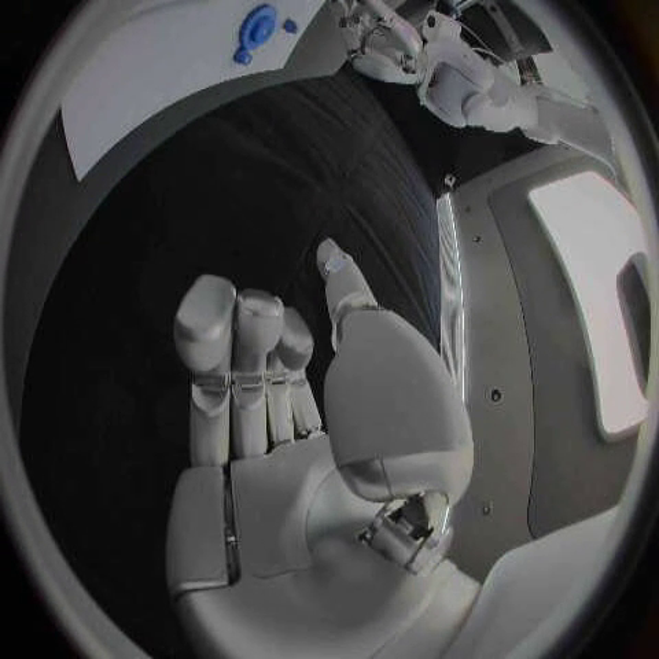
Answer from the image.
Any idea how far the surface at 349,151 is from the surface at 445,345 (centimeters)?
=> 157.3 cm
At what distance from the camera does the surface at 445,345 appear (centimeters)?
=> 156.2 cm
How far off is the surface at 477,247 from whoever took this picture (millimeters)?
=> 1758 mm
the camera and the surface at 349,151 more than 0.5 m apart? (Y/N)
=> Y
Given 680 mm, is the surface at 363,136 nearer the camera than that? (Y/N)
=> N
